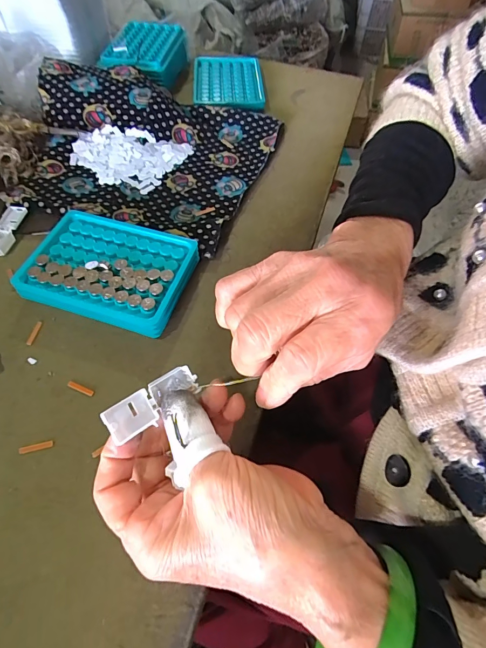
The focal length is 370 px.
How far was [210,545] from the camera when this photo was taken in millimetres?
163

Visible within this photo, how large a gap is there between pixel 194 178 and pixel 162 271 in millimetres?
158

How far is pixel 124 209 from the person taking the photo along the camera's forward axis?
0.372 m

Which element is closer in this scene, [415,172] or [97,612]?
[97,612]

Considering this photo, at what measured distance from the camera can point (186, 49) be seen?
0.552 meters

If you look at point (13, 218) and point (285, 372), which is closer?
point (285, 372)

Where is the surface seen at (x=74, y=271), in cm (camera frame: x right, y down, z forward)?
(-14.1, -4.4, 30.1)

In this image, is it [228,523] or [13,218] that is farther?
[13,218]

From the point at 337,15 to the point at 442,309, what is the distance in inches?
77.37

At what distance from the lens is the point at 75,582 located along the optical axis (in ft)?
0.697

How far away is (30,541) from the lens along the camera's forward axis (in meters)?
0.222

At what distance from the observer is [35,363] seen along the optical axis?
11.19 inches

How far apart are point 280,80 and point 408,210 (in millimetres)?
418

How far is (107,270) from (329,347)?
21.2cm

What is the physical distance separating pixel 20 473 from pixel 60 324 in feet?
0.389

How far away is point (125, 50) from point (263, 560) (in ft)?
1.970

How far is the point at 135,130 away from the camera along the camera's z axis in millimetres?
425

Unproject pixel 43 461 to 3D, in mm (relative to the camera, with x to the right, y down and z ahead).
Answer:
(-135, 92, 246)

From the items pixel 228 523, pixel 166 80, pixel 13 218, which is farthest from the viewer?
pixel 166 80

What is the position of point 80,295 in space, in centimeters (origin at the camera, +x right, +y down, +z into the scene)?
(-13.3, -2.4, 29.6)

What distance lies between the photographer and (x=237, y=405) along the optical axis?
0.220 m

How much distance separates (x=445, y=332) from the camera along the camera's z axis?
23.4 cm

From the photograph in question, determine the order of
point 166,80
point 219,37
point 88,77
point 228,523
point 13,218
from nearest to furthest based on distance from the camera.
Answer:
1. point 228,523
2. point 13,218
3. point 88,77
4. point 166,80
5. point 219,37
